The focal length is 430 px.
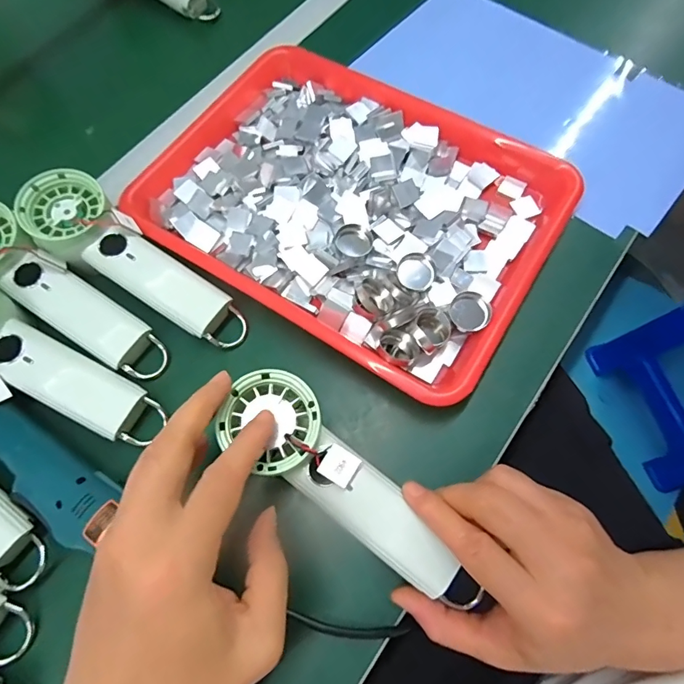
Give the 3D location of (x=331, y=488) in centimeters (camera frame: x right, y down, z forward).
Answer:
(-0.6, 9.0, 26.7)

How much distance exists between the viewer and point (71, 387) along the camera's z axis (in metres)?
0.304

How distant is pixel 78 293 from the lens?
33.2 cm

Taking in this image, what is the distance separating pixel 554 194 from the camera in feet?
1.234

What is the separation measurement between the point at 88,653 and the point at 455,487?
204 mm

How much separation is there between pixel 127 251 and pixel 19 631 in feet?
0.867

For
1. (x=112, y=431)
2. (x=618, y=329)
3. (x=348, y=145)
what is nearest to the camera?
(x=112, y=431)

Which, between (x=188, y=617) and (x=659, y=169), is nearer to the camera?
(x=188, y=617)

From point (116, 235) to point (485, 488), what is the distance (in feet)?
1.058

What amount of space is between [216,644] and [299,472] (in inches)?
3.91

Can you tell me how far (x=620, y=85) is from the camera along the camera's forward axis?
17.94 inches

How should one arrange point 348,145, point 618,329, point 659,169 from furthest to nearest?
point 618,329 > point 659,169 > point 348,145

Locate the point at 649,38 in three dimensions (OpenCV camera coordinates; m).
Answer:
(0.405, -0.399, 0.571)

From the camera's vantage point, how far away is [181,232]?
1.198 feet

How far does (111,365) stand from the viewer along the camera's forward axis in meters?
0.326

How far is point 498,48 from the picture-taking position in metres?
0.519

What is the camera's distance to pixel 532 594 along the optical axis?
22.2 centimetres

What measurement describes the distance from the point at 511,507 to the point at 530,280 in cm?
18.1

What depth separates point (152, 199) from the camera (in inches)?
15.05

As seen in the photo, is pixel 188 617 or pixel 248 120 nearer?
pixel 188 617

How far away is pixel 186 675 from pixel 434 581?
0.467 feet

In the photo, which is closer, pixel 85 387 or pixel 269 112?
pixel 85 387

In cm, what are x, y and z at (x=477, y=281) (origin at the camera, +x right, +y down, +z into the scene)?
(10.9, -4.9, 35.0)
